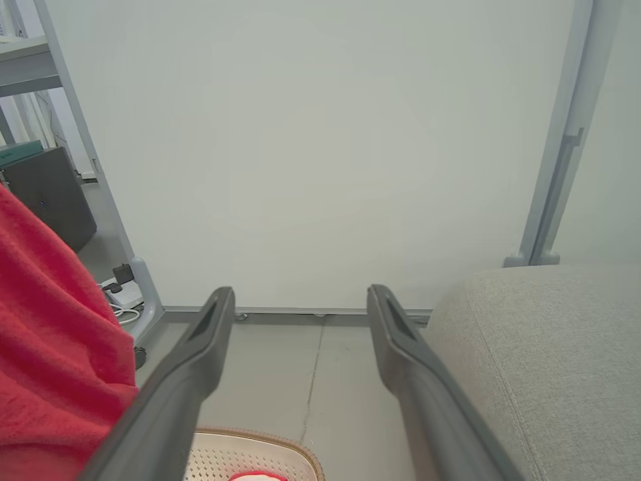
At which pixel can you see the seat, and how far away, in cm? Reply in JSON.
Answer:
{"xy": [591, 348], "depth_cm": 33.1}

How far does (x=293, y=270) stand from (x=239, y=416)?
14.38 inches

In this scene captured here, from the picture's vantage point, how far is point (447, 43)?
0.609 meters

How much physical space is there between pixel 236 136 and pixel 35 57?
543 millimetres

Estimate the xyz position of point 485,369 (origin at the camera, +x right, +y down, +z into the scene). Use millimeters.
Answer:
(183, 143, 361)

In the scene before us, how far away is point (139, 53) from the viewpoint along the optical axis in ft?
2.116

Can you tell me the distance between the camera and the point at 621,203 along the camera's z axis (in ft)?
2.311

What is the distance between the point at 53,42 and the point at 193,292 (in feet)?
2.100

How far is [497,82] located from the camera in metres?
0.630

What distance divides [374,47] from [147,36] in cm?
43.2

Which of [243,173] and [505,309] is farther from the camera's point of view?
[243,173]

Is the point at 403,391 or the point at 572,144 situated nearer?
the point at 403,391

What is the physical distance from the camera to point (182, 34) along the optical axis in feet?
2.055

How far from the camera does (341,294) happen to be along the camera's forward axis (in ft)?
2.817

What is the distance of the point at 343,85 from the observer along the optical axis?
25.55 inches

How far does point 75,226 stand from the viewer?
5.108 feet

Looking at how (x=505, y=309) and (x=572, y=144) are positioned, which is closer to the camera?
(x=505, y=309)

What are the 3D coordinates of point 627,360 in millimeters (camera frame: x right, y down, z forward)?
(292, 114, 310)
